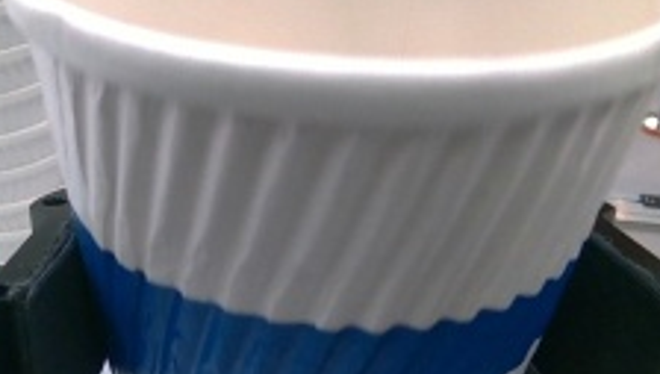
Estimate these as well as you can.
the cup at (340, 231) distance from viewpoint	5.3 cm
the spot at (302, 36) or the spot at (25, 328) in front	The spot at (25, 328)
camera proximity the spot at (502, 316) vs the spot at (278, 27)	The spot at (502, 316)
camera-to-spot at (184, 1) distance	9.2 cm
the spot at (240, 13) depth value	9.7 cm
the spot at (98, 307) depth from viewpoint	8.2 cm
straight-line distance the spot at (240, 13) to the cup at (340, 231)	5.5 cm
